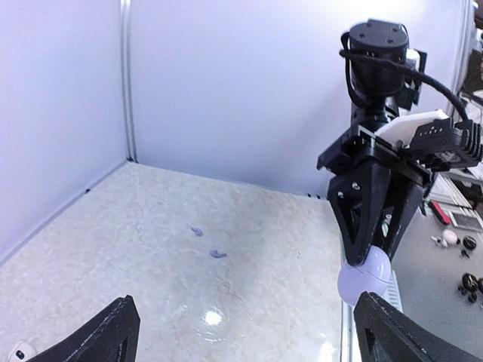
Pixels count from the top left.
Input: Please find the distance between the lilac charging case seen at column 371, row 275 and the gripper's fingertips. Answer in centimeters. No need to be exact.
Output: That's about 12 cm.
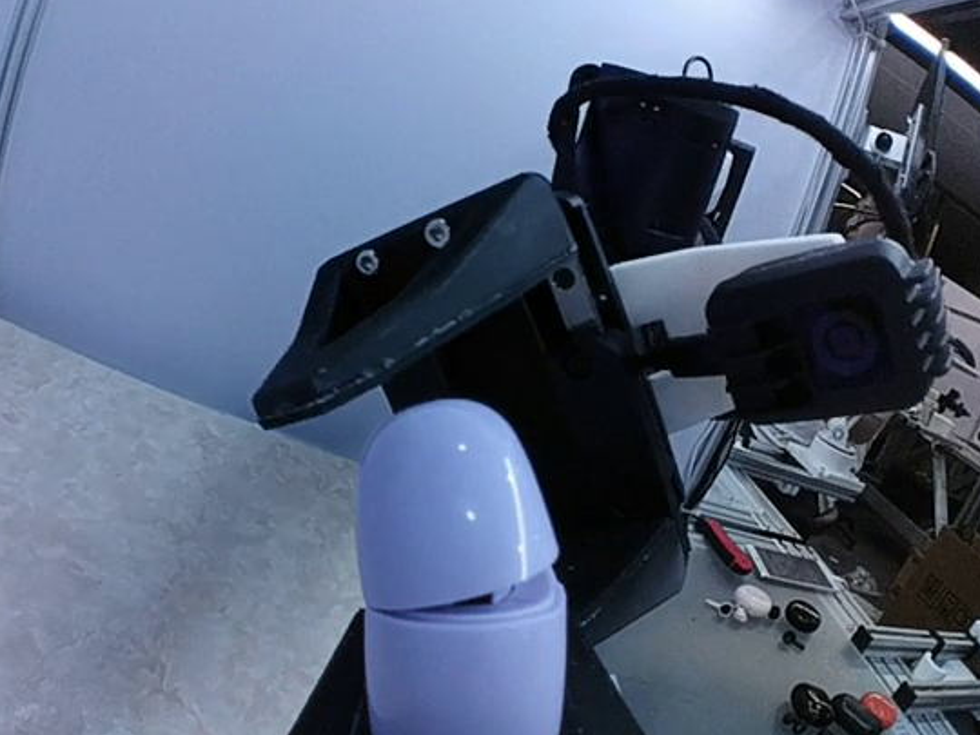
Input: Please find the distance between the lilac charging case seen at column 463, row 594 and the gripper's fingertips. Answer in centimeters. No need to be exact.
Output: That's about 4 cm.
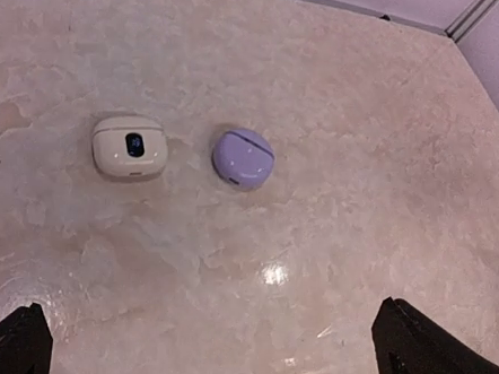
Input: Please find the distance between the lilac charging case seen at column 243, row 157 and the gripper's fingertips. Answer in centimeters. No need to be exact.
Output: That's about 22 cm.
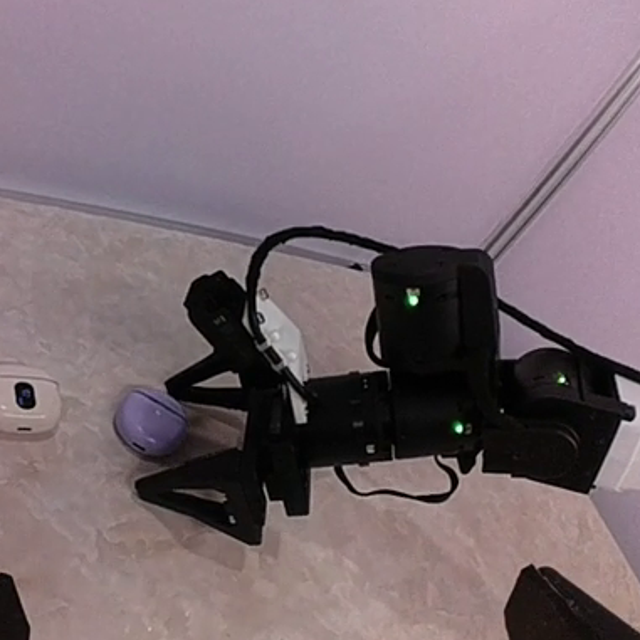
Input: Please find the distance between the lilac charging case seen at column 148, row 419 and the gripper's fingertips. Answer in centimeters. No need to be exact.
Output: That's about 29 cm.
